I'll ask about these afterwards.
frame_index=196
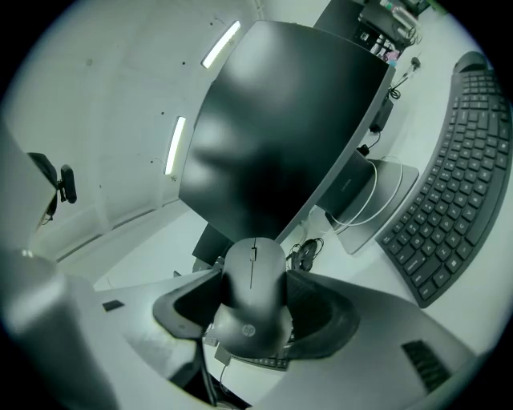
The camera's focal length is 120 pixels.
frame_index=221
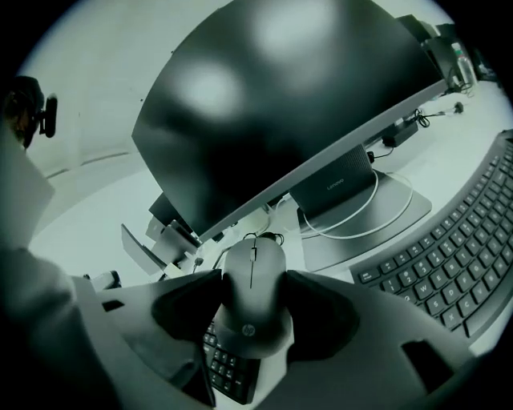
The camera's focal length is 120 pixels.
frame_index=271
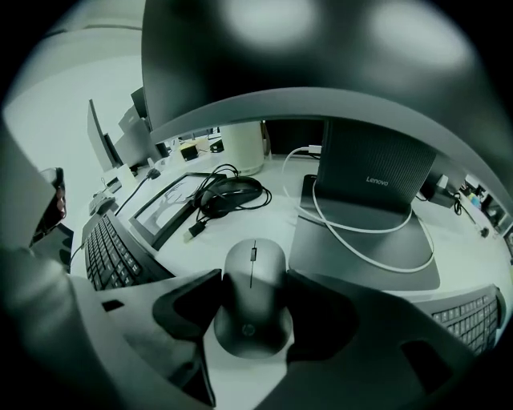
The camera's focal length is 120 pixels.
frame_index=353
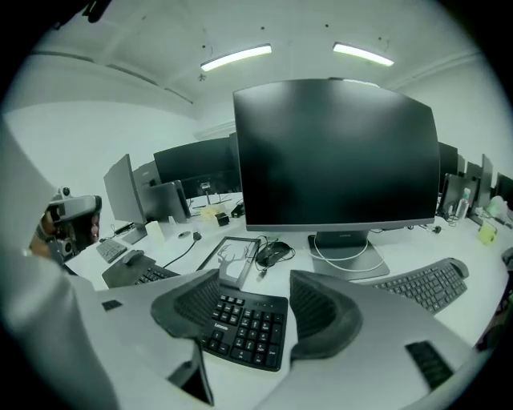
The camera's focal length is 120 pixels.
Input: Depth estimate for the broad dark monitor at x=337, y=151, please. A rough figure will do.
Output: 18 centimetres.
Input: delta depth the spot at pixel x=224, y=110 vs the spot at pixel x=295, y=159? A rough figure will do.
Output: 230 centimetres.
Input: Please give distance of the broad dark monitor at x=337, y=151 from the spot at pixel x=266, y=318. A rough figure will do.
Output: 32 centimetres.
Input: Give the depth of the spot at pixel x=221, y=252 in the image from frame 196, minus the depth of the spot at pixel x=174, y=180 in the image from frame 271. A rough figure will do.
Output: 62 centimetres.
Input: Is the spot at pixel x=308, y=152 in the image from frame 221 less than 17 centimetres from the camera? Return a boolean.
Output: True
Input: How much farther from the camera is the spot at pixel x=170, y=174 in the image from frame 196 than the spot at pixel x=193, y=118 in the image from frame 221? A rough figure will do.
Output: 229 centimetres.
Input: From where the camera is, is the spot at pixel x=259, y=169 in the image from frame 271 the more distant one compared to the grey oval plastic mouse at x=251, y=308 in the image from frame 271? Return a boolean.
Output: True
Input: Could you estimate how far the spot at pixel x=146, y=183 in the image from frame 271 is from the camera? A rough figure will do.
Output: 33 centimetres.
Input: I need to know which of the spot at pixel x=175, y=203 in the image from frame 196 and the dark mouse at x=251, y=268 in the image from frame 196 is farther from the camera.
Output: The spot at pixel x=175, y=203 in the image from frame 196.
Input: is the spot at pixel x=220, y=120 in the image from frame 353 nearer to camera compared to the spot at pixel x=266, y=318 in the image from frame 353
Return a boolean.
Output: False
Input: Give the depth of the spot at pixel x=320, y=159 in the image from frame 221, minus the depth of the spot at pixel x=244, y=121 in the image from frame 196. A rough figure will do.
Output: -8 centimetres.
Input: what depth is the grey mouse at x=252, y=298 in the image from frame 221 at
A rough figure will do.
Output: 7 centimetres.
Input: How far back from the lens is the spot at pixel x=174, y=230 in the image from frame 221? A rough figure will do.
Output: 62 centimetres.
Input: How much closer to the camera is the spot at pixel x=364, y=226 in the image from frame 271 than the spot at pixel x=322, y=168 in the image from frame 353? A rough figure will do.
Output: 7 centimetres.
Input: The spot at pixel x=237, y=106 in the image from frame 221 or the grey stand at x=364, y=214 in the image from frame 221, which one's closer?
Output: The spot at pixel x=237, y=106 in the image from frame 221.
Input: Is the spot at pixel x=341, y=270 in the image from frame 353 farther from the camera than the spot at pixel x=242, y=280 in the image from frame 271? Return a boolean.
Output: True
